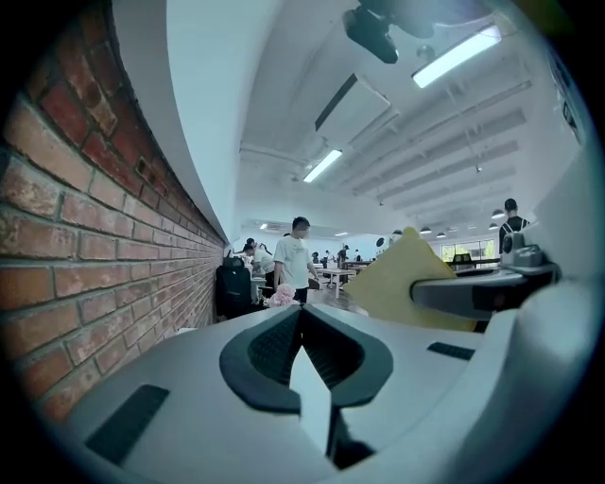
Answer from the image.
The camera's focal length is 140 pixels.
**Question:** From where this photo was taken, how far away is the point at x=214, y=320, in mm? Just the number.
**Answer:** 1523

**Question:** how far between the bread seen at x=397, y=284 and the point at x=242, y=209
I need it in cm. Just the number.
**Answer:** 362.5

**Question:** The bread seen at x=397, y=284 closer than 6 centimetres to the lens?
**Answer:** nope

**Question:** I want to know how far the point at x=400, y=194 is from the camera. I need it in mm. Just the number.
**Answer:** 4206

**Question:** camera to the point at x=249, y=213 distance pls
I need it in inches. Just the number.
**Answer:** 133.0

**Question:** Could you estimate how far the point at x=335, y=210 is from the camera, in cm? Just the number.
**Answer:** 435.3

